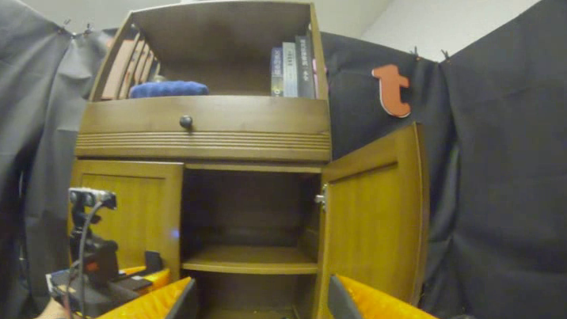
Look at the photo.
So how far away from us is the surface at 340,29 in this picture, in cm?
About 228.2 centimetres.
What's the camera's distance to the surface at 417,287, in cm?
About 18.0 centimetres.
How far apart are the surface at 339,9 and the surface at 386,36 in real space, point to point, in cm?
About 54.6 centimetres.
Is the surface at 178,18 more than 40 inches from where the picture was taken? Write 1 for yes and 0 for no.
0
